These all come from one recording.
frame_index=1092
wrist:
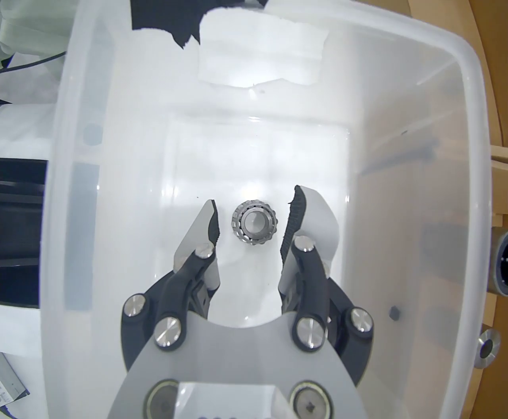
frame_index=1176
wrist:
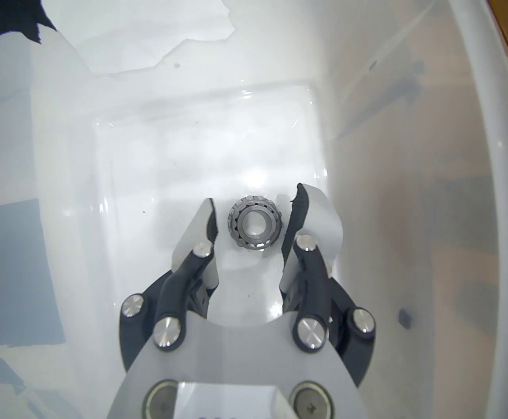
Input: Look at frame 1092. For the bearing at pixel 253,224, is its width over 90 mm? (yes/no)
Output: no
